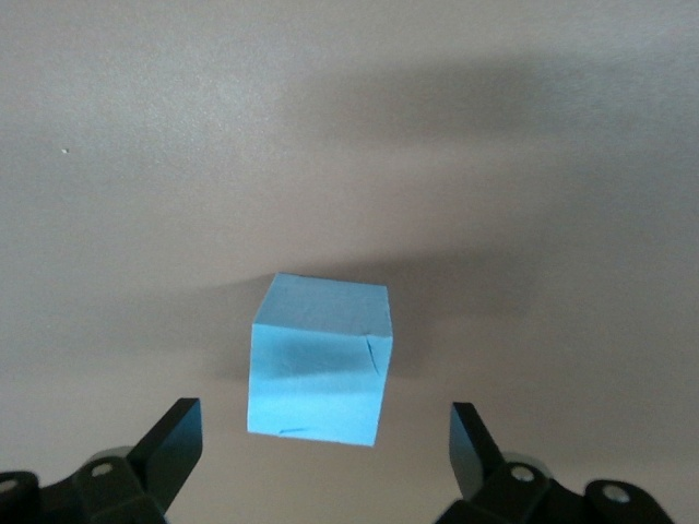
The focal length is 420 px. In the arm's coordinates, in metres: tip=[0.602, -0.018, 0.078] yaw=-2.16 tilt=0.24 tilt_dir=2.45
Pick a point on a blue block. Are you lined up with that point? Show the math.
Blue block: at (321, 332)
Going straight down, the gripper lands at: (331, 387)
Error right in the picture ≈ -0.003 m
Error up in the picture ≈ 0.027 m
Picture right, in the arm's axes = (cos(yaw), sin(yaw)) = (cos(-2.16), sin(-2.16)) = (-0.556, -0.831)
Picture up, in the arm's axes = (-sin(yaw), cos(yaw)) = (0.831, -0.556)
Move = error right · picture right + error up · picture up = -0.003 · (-0.556, -0.831) + 0.027 · (0.831, -0.556) = (0.024, -0.013) m
Target = tip + move = (0.602, -0.018) + (0.024, -0.013) = (0.626, -0.031) m
Distance to move = √(0.024² + (-0.013)²) = 0.027 m
Lined up (within 0.02 m)? 0.027 ≥ 0.02, so no
